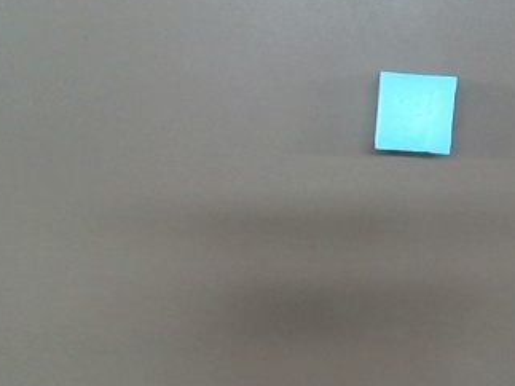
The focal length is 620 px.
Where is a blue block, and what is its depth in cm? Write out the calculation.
Pixel: (416, 102)
Endpoints: (378, 110), (453, 115)
Apparent size = √((453 - 378)² + (115 - 110)²) = 75 px
Physical size ≈ 6.2 cm
Depth = focal length × physical size / apparent size = 620 × 6.2 / 75 = 51.3 cm
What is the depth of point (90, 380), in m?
0.607
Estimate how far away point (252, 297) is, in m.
0.583
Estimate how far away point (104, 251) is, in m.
0.579
